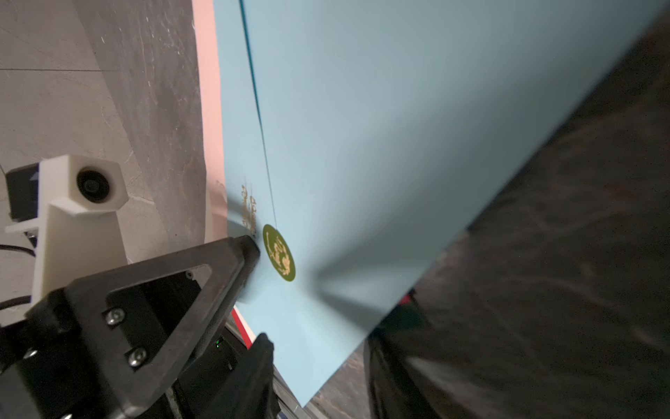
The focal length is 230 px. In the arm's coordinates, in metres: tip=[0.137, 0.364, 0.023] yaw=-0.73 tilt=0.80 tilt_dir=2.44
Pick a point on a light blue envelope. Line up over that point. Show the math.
Light blue envelope: pixel (392, 105)
Going straight down, the gripper lands at: (343, 325)
Error right in the picture ≈ 0.012 m
Error up in the picture ≈ 0.084 m
Picture right, in the arm's axes = (cos(yaw), sin(yaw)) = (cos(-0.73), sin(-0.73)) = (0.745, -0.667)
Picture up, in the arm's axes = (-sin(yaw), cos(yaw)) = (0.667, 0.745)
Move = error right × picture right + error up × picture up = 0.012 × (0.745, -0.667) + 0.084 × (0.667, 0.745) = (0.065, 0.055) m
Target = tip + move = (0.137, 0.364) + (0.065, 0.055) = (0.202, 0.419) m
Distance to move = √(0.065² + 0.055²) = 0.085 m
Lined up to begin with (within 0.02 m)? 0.085 ≥ 0.02, so no
